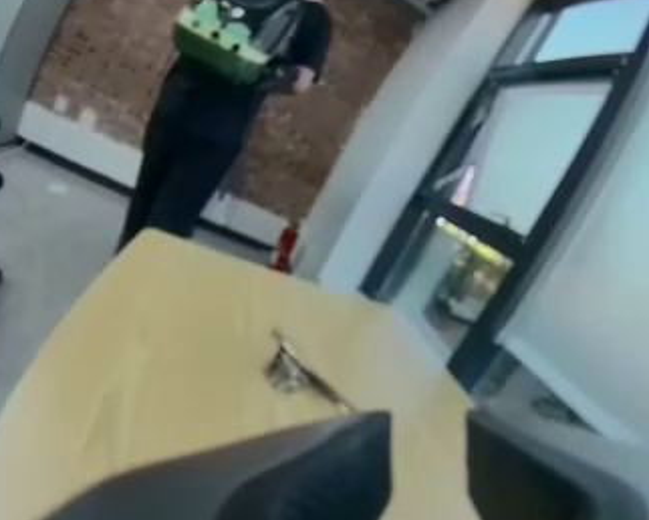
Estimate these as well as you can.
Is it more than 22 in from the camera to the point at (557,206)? Yes.
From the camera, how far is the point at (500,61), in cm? 136.1 cm.
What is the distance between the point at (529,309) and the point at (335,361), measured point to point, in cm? 73.0 cm.
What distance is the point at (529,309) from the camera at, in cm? 82.7 cm.
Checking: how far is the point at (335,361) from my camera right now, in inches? 18.8 in.
